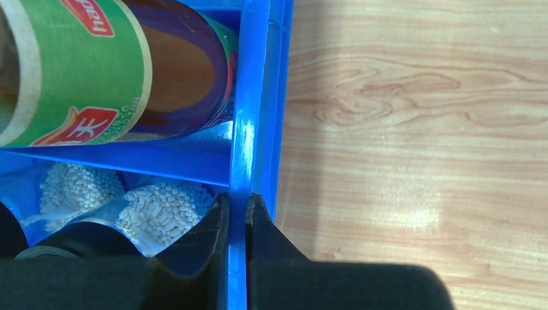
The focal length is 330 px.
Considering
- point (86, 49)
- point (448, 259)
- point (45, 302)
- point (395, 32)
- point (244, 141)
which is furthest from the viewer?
point (448, 259)

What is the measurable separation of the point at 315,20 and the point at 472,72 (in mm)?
93

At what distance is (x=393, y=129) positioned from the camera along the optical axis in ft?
0.663

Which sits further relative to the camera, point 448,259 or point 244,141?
point 448,259

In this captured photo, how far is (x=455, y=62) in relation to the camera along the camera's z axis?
0.618ft

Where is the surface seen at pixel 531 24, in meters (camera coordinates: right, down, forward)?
(0.134, -0.068, 0.179)

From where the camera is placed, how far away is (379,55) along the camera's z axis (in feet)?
0.639

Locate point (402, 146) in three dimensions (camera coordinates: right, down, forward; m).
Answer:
(0.078, -0.005, 0.203)

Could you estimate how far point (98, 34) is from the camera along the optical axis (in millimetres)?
95

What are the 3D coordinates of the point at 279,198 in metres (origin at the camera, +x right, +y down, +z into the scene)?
(0.004, 0.030, 0.223)

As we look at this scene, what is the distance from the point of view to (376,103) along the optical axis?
0.658ft

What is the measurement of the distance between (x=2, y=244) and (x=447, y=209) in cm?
24.9

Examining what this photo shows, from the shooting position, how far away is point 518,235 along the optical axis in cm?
20.1

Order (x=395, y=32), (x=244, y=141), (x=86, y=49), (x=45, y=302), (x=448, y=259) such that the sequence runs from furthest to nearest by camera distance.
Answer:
(x=448, y=259) → (x=395, y=32) → (x=244, y=141) → (x=86, y=49) → (x=45, y=302)

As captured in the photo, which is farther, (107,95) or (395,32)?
(395,32)

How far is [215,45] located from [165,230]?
101mm

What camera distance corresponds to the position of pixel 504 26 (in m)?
0.181

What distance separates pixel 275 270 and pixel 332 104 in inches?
7.14

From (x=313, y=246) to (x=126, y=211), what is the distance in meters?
0.126

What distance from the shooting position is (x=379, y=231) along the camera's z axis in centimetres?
21.6

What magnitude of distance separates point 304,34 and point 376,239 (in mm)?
139

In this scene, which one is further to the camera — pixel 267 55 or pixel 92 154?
pixel 92 154

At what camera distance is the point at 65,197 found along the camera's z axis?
0.213 metres
